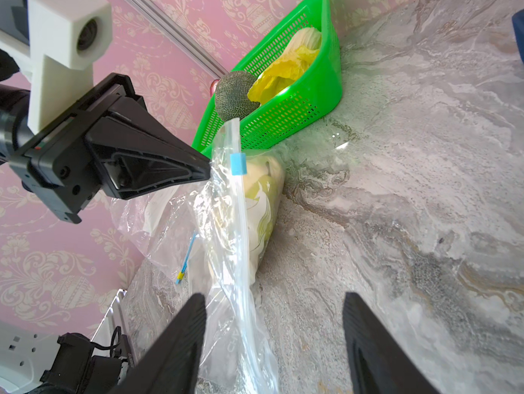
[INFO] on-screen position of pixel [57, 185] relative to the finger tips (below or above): above
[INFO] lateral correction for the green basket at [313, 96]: right by 6 cm
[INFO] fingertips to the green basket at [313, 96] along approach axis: 33 cm
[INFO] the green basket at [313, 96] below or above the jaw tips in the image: above
